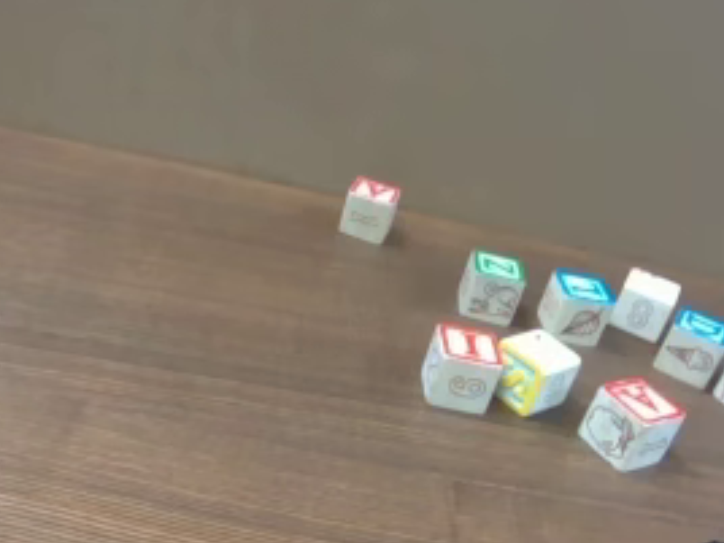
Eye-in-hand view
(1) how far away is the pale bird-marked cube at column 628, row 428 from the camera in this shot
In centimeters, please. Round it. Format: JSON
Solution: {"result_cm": 41}
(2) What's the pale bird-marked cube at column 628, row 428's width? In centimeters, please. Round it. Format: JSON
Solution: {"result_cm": 4}
